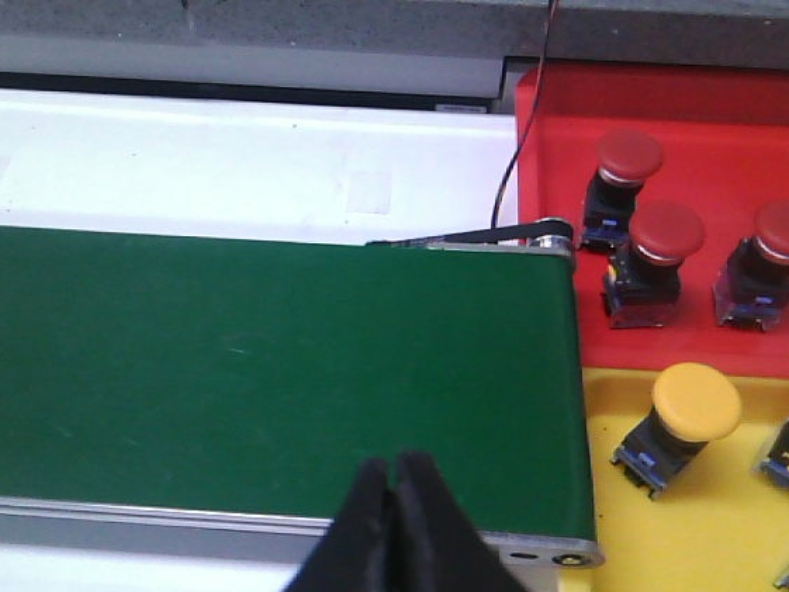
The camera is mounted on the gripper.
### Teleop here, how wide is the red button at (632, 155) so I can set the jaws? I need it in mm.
35

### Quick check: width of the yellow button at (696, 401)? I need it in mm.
37

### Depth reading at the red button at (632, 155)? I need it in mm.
393

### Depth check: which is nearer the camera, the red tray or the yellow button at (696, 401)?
yellow button

